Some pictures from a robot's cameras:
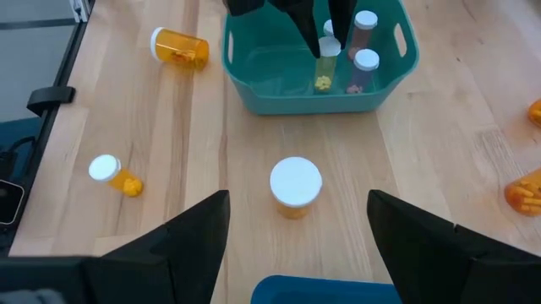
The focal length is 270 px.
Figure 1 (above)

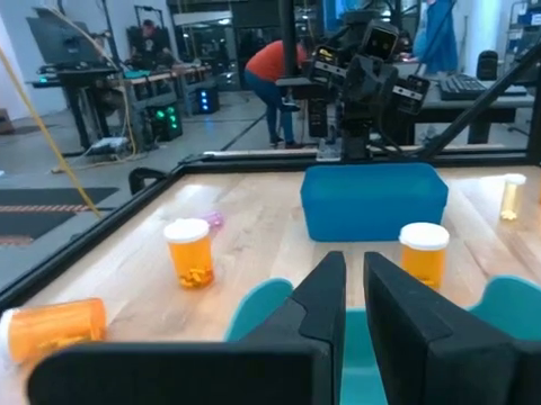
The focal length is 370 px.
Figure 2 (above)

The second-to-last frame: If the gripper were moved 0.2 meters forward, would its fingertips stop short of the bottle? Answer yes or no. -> no
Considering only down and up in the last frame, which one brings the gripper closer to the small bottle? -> down
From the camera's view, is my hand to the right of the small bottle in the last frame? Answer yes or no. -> yes
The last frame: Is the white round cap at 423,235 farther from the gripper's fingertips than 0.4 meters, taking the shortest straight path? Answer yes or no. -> no
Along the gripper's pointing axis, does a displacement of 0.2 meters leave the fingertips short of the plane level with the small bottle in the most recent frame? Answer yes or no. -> no
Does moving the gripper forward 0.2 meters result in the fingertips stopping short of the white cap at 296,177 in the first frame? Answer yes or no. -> no
